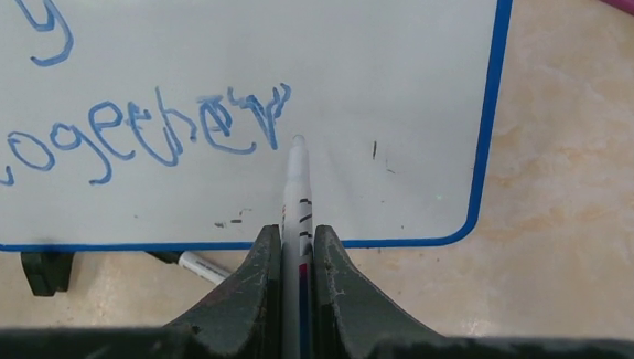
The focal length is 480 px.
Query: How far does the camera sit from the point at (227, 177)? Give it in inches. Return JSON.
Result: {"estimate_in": 9.8}
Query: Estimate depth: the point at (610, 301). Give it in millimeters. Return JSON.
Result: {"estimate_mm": 270}
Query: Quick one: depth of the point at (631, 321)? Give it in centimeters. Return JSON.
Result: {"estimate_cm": 26.6}
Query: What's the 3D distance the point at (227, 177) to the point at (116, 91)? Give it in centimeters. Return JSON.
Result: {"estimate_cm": 6.8}
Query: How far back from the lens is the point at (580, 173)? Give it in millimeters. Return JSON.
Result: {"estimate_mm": 291}
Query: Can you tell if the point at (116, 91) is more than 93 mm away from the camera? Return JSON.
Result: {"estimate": true}
